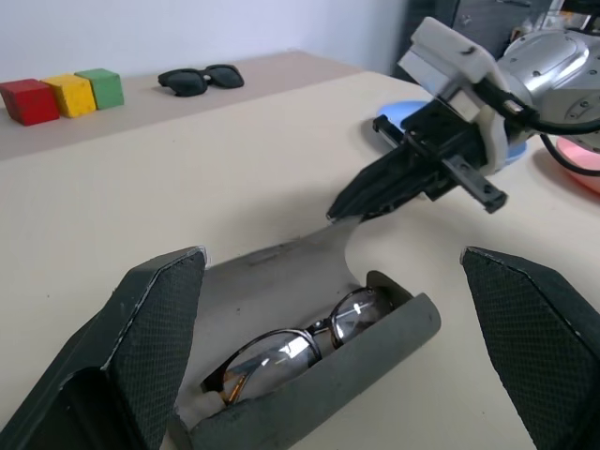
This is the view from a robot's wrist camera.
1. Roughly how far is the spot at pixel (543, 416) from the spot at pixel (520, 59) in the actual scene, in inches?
10.1
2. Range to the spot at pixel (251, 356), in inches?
7.7
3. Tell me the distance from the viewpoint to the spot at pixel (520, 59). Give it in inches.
9.8
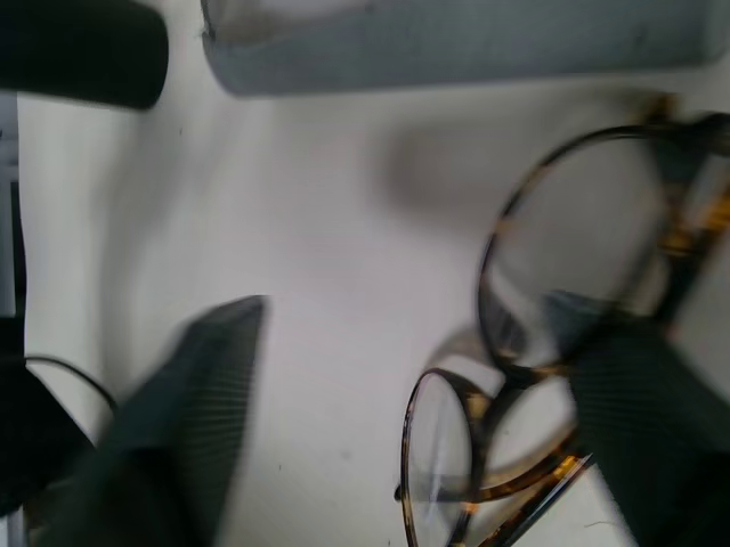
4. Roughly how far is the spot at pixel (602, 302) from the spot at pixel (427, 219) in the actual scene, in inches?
2.2
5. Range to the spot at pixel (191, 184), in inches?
9.5
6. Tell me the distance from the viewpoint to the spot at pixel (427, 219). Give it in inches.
5.4
